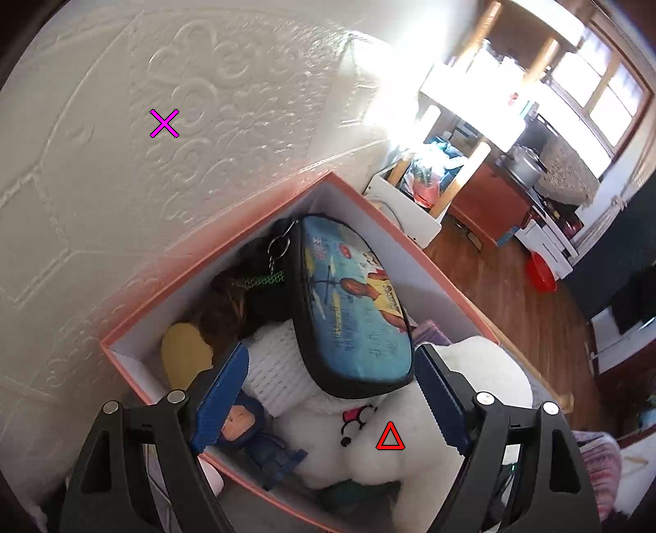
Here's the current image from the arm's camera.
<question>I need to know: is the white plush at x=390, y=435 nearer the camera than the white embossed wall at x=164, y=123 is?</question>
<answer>no</answer>
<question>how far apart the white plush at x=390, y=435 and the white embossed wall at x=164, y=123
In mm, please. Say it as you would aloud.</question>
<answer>two hundred sixty-two millimetres</answer>
